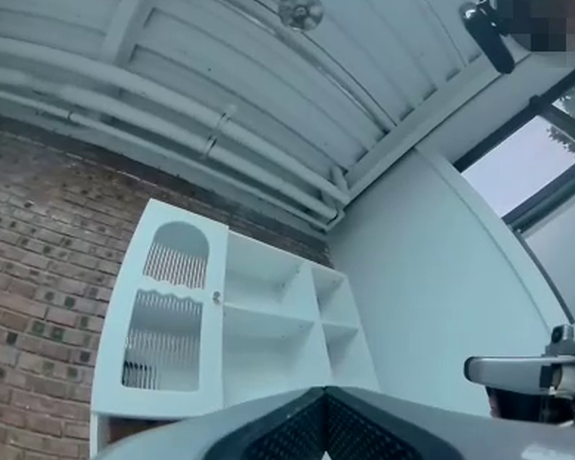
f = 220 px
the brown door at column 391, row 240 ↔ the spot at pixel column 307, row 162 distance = Brown door not found
